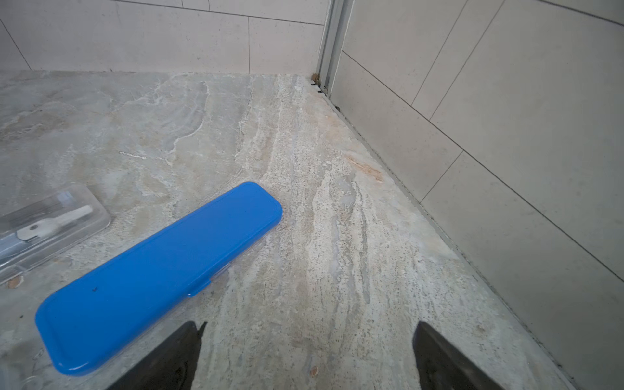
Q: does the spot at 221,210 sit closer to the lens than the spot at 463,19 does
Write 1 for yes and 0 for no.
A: 1
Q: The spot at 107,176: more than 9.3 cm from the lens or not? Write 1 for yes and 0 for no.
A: 1
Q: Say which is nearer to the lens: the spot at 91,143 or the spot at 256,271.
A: spot at 256,271
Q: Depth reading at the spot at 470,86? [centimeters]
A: 24.4
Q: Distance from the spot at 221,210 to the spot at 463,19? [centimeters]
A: 31.5
